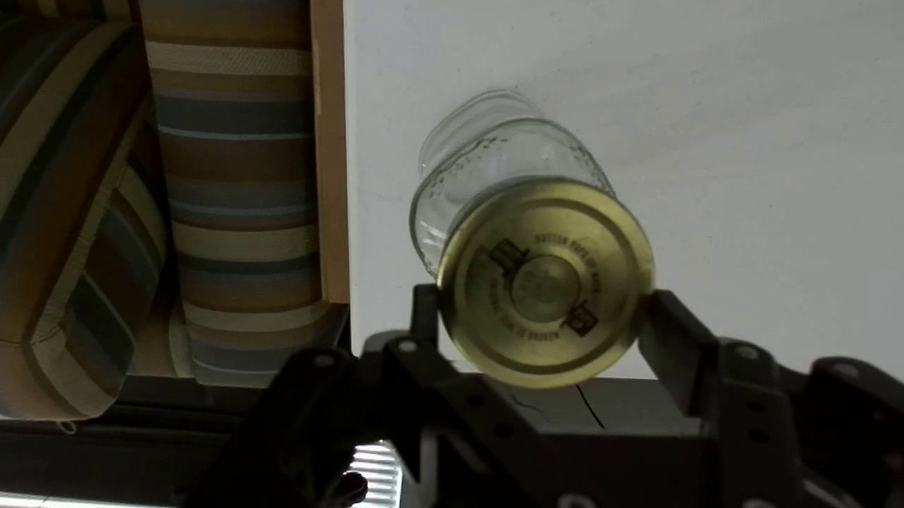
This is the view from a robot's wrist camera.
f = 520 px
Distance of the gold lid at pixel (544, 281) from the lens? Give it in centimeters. 15.8
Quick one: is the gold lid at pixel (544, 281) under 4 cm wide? No.
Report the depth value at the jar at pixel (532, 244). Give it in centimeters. 15.7
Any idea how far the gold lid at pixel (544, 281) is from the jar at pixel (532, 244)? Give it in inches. 0.5
